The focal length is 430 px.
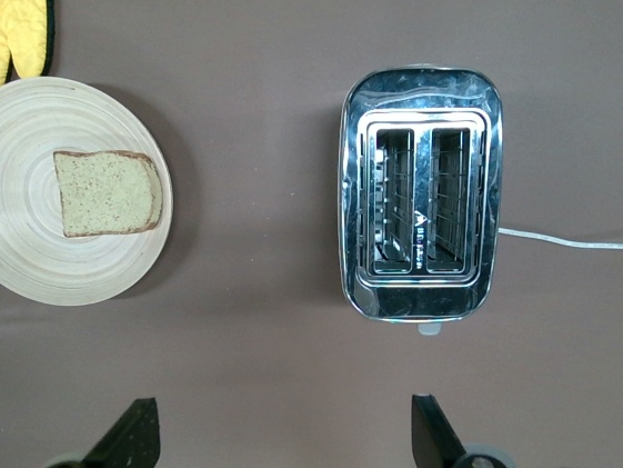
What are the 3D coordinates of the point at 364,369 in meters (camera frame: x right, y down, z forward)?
(0.079, 0.201, 0.631)

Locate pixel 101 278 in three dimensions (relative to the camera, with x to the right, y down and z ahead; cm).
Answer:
(-29.6, 6.3, 60.3)

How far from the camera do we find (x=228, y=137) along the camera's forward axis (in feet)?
1.942

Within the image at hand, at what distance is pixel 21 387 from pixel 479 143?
740 millimetres

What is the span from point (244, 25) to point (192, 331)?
1.422 feet

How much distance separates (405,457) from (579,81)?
586 mm

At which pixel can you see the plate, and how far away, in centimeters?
[21,247], 60.8 centimeters

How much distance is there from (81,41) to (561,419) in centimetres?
87.0

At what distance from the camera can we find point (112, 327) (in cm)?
64.2

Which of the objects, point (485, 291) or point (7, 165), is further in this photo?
point (7, 165)

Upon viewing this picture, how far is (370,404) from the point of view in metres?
0.638

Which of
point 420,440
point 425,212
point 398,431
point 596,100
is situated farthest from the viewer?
point 398,431

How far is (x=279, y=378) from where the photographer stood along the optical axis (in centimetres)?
63.9

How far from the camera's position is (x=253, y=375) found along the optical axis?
0.640m

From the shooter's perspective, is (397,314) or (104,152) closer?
(397,314)

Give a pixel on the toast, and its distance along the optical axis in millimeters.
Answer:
[109, 192], 577 millimeters

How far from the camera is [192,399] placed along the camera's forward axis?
25.63 inches

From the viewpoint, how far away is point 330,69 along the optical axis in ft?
1.872

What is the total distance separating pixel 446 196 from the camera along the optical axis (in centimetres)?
48.4
